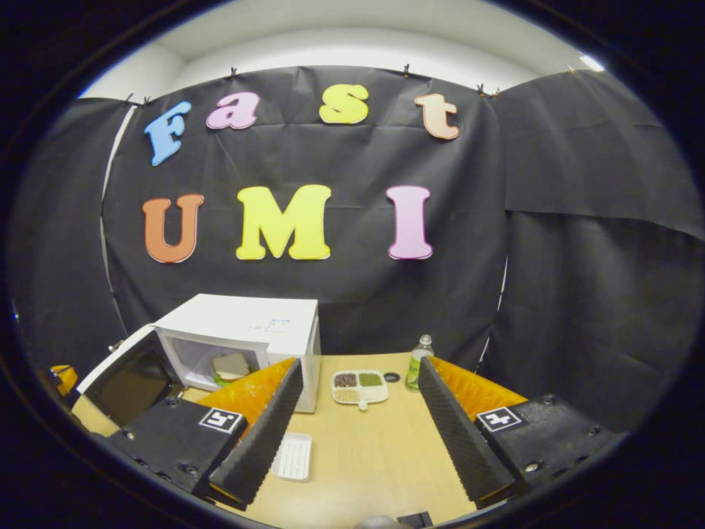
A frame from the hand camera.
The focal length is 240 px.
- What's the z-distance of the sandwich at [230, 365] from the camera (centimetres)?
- 56.1 centimetres
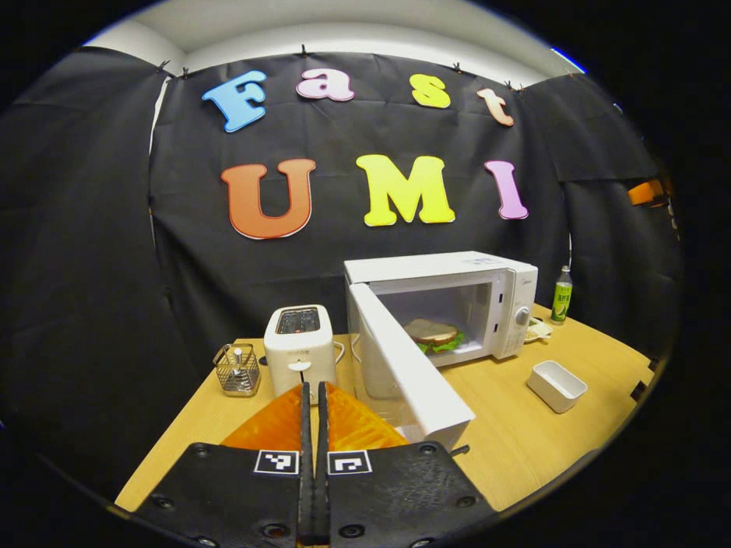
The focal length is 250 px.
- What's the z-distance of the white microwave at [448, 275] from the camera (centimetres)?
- 43.1 centimetres
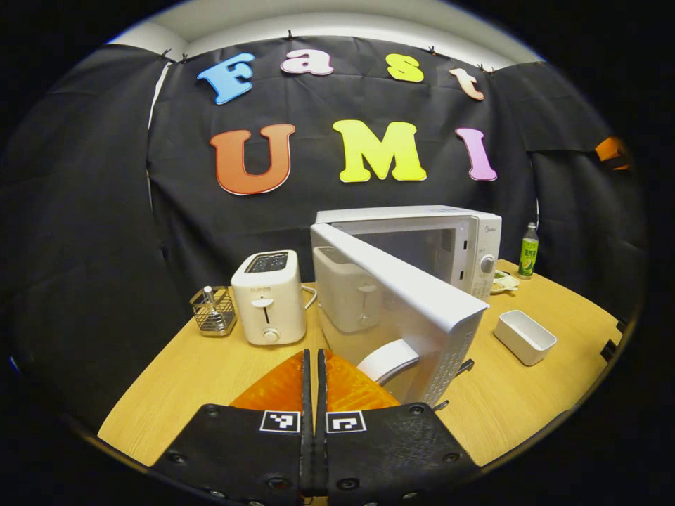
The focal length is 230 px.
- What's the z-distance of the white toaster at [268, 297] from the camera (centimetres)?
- 35.9 centimetres
